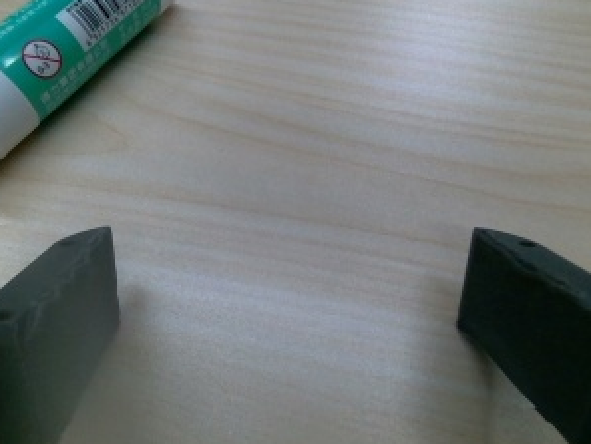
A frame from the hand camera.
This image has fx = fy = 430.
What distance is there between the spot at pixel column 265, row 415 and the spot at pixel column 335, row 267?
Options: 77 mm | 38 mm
38 mm
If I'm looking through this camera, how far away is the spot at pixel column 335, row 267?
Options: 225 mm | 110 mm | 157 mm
110 mm
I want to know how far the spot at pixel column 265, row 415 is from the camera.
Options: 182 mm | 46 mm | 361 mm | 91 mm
91 mm
